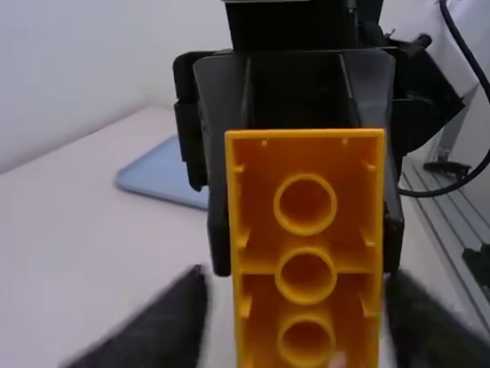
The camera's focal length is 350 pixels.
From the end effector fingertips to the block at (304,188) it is 2.9 cm.
